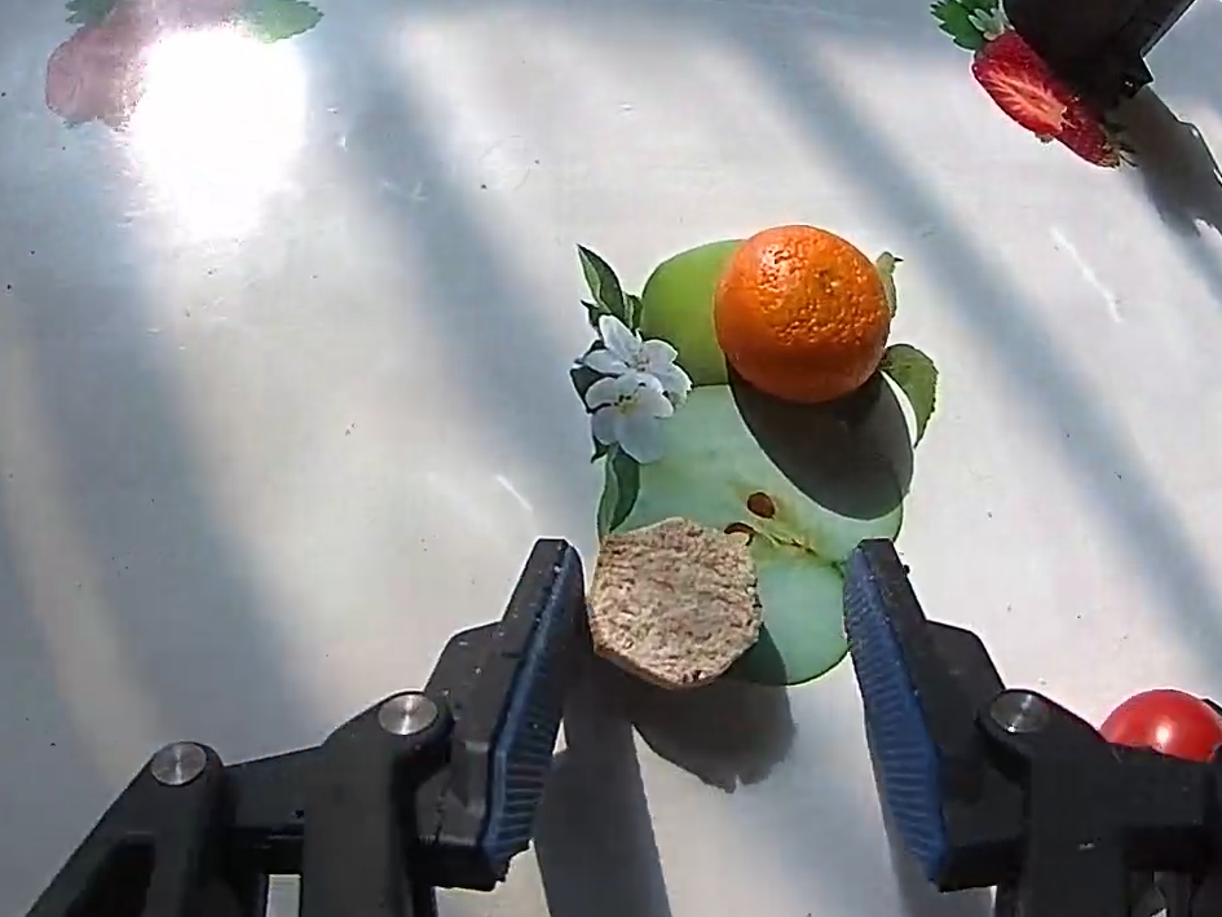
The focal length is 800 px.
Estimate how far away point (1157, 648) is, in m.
0.15
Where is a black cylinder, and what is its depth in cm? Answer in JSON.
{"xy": [1101, 5], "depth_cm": 22.6}
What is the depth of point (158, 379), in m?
0.12
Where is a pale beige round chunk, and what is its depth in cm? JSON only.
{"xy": [676, 620], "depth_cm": 11.4}
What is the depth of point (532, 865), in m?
0.10
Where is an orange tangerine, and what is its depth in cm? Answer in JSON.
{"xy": [803, 312], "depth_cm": 13.8}
